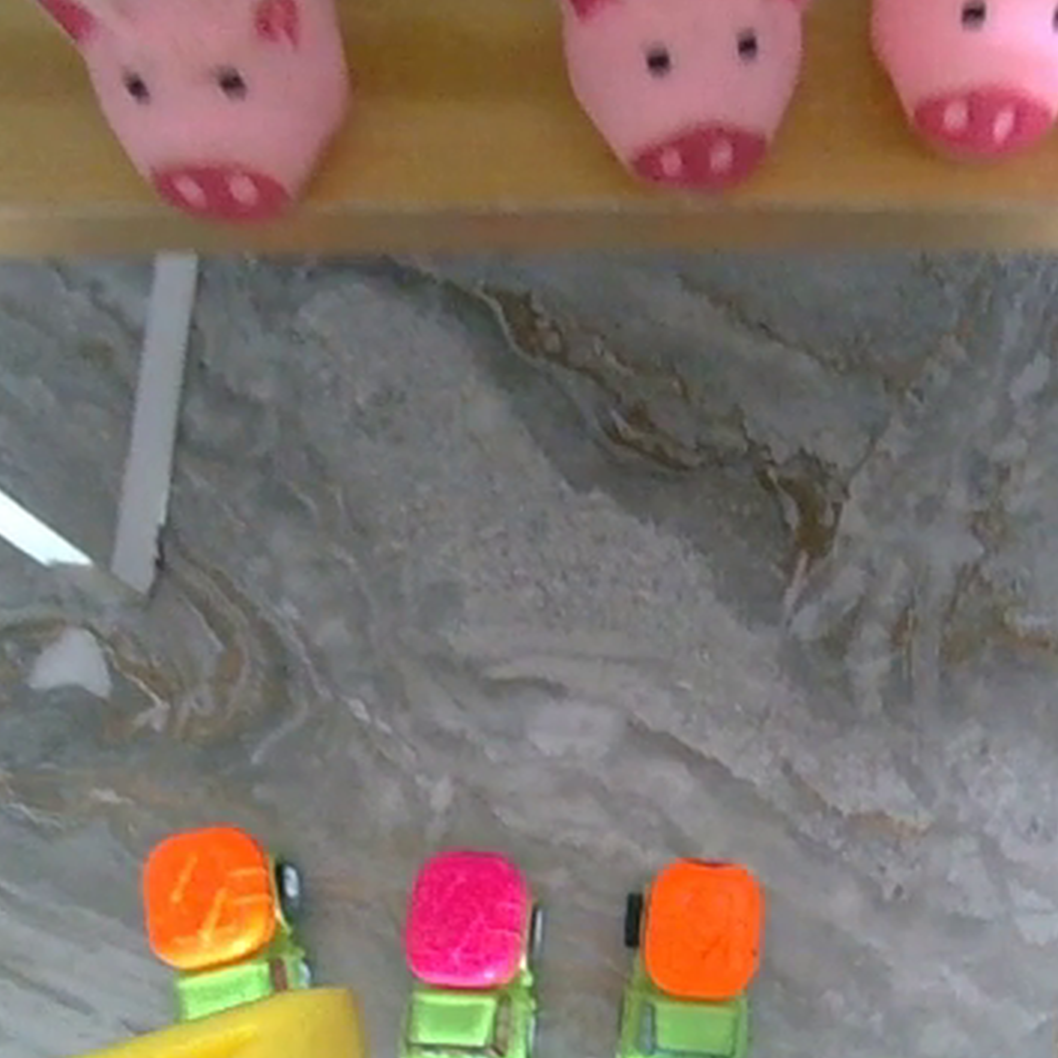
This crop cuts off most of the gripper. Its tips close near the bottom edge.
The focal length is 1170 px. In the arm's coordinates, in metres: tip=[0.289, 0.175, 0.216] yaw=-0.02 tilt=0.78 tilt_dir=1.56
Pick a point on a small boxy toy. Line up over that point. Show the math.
Small boxy toy: pixel (476, 925)
Where the gripper would land: (726, 1015)
Error right in the picture ≈ -0.054 m
Error up in the picture ≈ 0.020 m
Picture right, in the arm's axes = (cos(yaw), sin(yaw)) = (cos(-0.02), sin(-0.02)) = (1.000, -0.020)
Picture up, in the arm's axes = (-sin(yaw), cos(yaw)) = (0.020, 1.000)
Move = error right × picture right + error up × picture up = -0.054 × (1.000, -0.020) + 0.020 × (0.020, 1.000) = (-0.054, 0.021) m
Target = tip + move = (0.289, 0.175) + (-0.054, 0.021) = (0.235, 0.196) m
Length of the move = √((-0.054)² + 0.021²) = 0.058 m
Already lined up (within 0.02 m)? 0.058 ≥ 0.02, so no
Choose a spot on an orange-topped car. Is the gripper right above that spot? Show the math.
Orange-topped car: pixel (216, 901)
Where the gripper would land: (726, 1015)
Error right in the picture ≈ -0.111 m
Error up in the picture ≈ 0.026 m
Picture right, in the arm's axes = (cos(yaw), sin(yaw)) = (cos(-0.02), sin(-0.02)) = (1.000, -0.020)
Picture up, in the arm's axes = (-sin(yaw), cos(yaw)) = (0.020, 1.000)
Move = error right × picture right + error up × picture up = -0.111 × (1.000, -0.020) + 0.026 × (0.020, 1.000) = (-0.110, 0.028) m
Target = tip + move = (0.289, 0.175) + (-0.110, 0.028) = (0.179, 0.203) m
Length of the move = √((-0.110)² + 0.028²) = 0.114 m
Lined up (within 0.02 m)? 0.114 ≥ 0.02, so no
